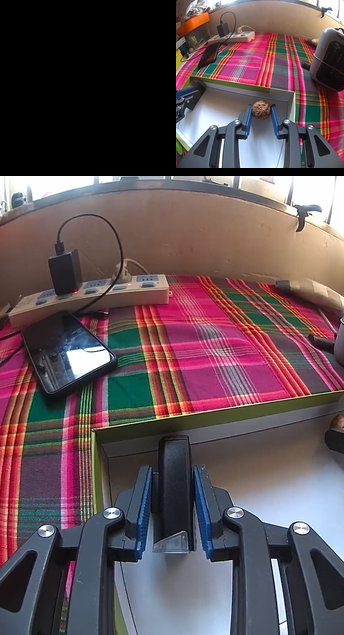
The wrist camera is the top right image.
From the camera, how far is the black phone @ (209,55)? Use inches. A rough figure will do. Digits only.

9

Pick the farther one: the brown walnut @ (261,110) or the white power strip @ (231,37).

white power strip

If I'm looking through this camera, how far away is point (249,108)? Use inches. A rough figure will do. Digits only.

4

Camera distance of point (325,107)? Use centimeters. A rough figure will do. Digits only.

12

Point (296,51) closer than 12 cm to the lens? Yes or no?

No

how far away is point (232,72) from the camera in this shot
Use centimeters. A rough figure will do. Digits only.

19

